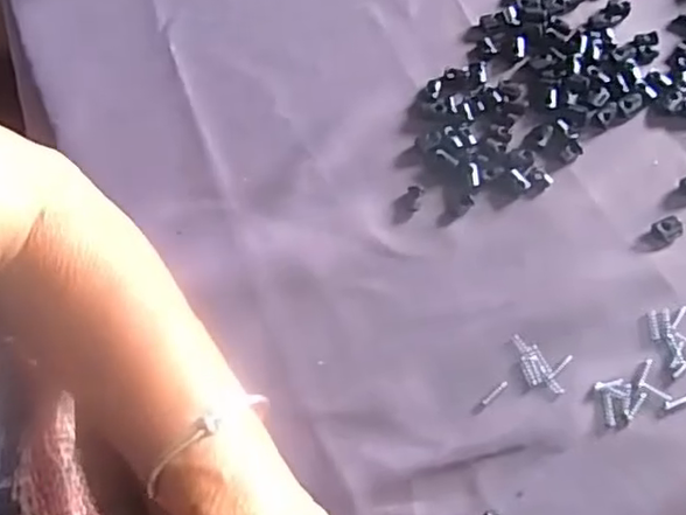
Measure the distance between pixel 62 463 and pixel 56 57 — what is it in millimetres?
245

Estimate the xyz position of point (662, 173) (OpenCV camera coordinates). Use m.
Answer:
(0.184, -0.049, 0.417)

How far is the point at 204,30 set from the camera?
0.452 metres

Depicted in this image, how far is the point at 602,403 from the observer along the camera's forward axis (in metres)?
0.370

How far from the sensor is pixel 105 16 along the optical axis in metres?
0.458

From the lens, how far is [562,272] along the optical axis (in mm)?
398

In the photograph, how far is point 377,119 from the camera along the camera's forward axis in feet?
1.425

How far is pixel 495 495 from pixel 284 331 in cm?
13.2

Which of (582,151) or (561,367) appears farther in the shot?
(582,151)

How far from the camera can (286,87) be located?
44.1cm

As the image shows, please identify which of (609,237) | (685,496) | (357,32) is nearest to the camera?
(685,496)

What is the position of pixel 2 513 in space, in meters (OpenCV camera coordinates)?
(-0.134, 0.100, 0.294)

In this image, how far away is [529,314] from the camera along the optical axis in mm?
388

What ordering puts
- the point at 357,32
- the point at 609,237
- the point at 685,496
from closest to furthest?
the point at 685,496, the point at 609,237, the point at 357,32

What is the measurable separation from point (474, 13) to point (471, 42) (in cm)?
2.1

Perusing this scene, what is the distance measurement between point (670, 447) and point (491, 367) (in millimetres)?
93

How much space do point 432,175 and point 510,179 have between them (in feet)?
0.146

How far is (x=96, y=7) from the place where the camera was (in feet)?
1.510

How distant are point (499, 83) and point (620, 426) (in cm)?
20.5

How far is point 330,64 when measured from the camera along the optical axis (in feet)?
1.479

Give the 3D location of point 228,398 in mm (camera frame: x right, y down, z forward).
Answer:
(-45, 55, 288)

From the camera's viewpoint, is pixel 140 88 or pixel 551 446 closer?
pixel 551 446
